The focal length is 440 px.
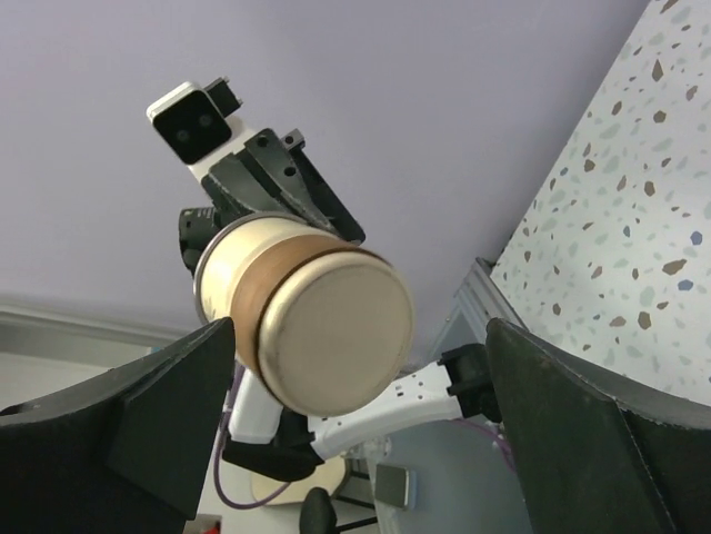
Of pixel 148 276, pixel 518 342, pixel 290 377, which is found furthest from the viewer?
pixel 148 276

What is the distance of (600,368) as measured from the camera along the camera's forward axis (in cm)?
9.4

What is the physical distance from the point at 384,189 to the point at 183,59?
1.118 ft

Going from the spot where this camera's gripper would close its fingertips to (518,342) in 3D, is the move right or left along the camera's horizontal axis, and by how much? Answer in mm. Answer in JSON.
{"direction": "right", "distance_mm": 43}

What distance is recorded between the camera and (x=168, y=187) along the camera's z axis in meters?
0.655

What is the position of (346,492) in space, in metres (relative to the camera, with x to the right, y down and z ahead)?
(-0.100, 1.197, 2.383)

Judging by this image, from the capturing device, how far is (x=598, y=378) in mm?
89

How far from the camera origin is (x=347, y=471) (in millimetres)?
2250

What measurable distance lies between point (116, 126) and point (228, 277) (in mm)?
546

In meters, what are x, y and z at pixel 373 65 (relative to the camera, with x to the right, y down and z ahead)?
(0.013, -0.291, 0.606)

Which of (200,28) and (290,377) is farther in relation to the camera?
(200,28)

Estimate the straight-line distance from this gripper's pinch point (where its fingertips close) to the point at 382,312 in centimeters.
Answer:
1.8

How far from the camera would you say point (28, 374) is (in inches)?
100.66

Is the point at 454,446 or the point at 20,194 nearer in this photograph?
the point at 20,194

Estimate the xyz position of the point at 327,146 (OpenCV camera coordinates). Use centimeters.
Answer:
(-5.6, -19.3, 66.1)

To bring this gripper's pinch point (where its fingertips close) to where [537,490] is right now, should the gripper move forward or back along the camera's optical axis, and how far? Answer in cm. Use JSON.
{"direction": "back", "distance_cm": 4.5}

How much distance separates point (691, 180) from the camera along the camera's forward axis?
47.8 centimetres

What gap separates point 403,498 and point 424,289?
401mm

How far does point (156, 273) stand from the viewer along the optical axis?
732mm

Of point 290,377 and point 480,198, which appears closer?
point 290,377

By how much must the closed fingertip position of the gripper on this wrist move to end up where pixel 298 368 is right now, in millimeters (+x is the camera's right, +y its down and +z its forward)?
(-22, 15, 4)

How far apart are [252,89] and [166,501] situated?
596 mm

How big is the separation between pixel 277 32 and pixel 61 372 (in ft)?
9.355

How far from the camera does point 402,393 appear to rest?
55.8 centimetres

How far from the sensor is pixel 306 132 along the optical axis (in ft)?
2.116

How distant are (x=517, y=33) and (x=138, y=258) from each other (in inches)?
26.54

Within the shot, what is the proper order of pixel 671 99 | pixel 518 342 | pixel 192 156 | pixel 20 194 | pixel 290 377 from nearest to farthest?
pixel 518 342, pixel 290 377, pixel 192 156, pixel 671 99, pixel 20 194
